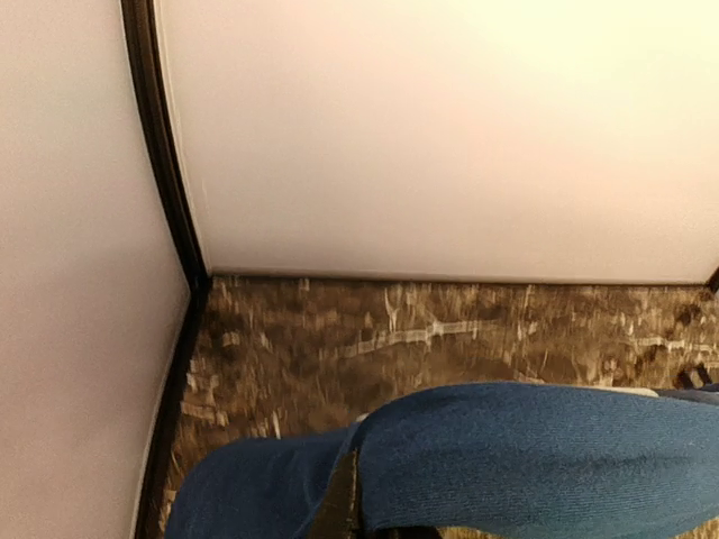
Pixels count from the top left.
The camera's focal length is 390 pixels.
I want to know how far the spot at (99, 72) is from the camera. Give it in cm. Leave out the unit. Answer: 30
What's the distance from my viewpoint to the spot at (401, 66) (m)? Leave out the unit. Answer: 0.42
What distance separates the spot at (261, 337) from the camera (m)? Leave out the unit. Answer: 0.48
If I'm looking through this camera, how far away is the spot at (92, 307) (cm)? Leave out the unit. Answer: 33
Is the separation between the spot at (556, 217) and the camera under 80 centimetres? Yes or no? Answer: yes
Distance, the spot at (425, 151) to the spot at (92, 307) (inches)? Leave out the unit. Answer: 18
